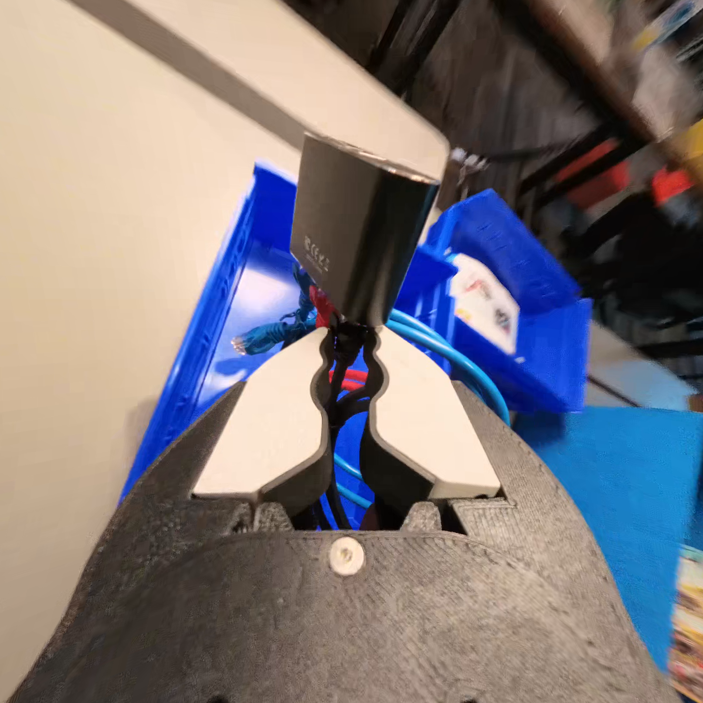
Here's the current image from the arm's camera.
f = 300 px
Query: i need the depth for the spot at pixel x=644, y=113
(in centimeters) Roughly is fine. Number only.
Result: 121
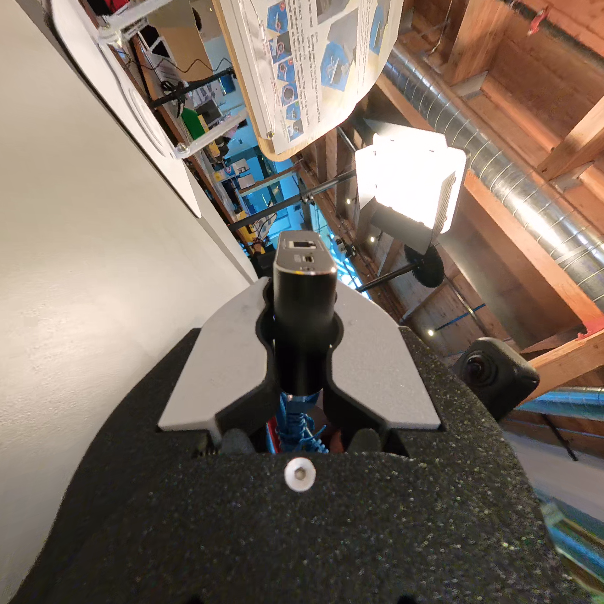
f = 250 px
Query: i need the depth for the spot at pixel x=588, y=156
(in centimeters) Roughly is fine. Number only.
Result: 183
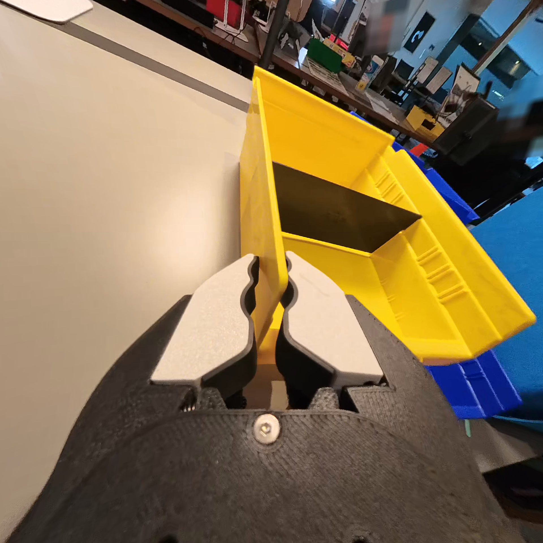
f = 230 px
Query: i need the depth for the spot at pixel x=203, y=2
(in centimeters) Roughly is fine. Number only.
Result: 135
